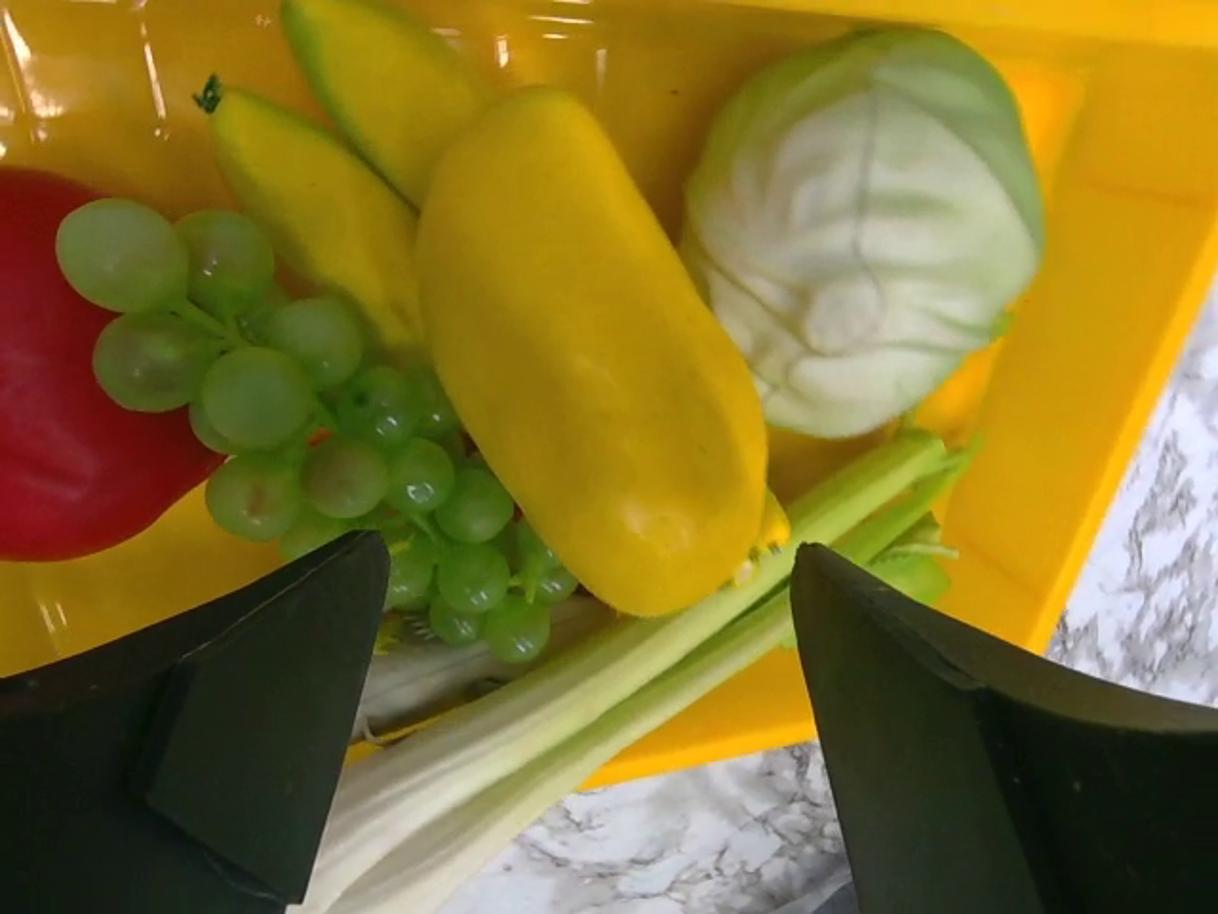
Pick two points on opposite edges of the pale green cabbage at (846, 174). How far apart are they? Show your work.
Actual size ≈ 8.0 cm
Edges: (786, 60), (950, 372)
Size in the image = √((950 - 786)² + (372 - 60)²) = 352 px
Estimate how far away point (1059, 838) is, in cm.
6.0
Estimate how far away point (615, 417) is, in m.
0.152
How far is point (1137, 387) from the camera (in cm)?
24.6
